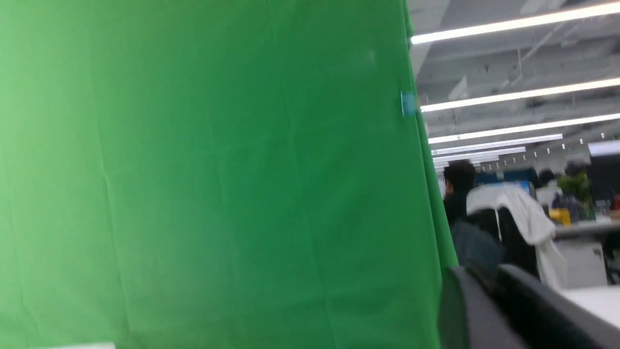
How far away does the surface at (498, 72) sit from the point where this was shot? Approximately 5659 millimetres.
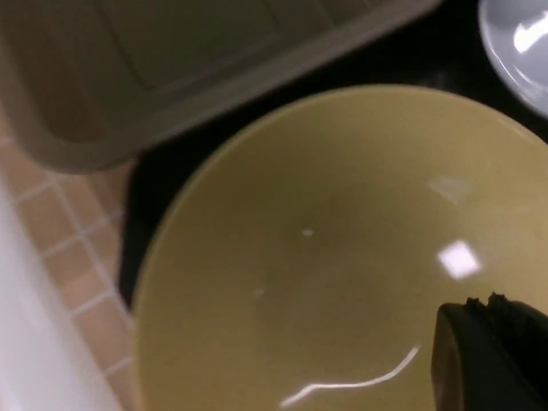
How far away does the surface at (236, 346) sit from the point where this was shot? Approximately 272 millimetres.
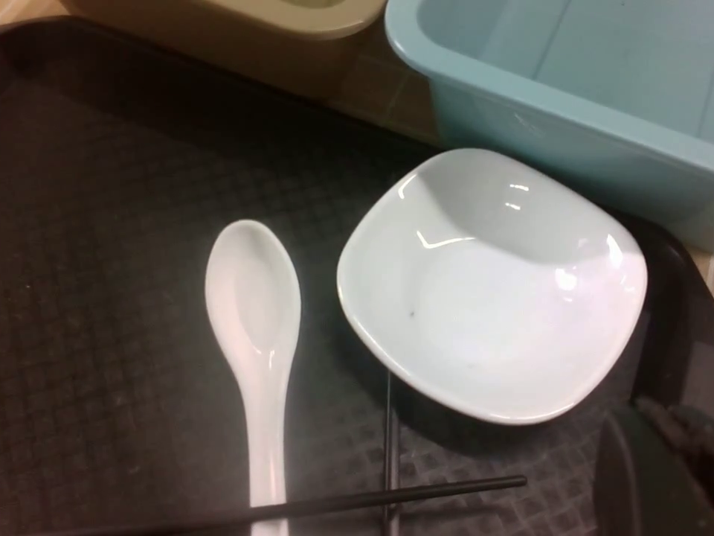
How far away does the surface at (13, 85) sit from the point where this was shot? Approximately 397 millimetres.
